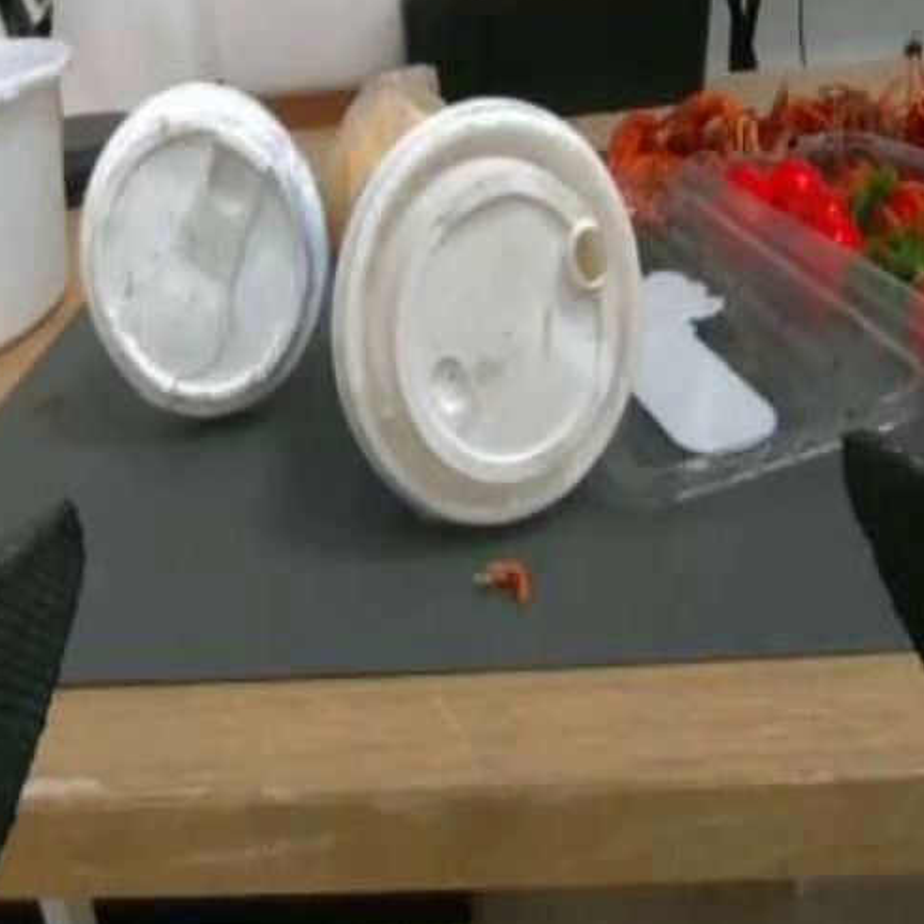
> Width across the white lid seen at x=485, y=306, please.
approx. 3.3 inches
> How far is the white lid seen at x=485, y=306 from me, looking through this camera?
approx. 9.5 inches
